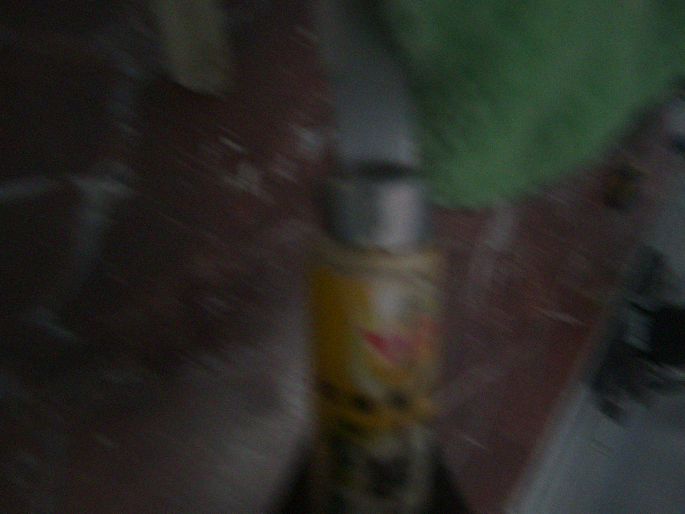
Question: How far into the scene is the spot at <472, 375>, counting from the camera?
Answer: 20.8 cm

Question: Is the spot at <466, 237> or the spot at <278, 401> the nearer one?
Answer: the spot at <278, 401>

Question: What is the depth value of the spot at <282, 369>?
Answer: 15.2 cm

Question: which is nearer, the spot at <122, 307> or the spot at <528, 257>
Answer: the spot at <122, 307>

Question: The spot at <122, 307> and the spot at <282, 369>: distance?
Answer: 7.3 cm

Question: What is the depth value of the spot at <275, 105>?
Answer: 14.9 cm

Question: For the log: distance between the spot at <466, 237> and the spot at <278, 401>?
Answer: 15.8 cm

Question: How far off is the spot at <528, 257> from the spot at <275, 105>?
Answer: 22.4 cm

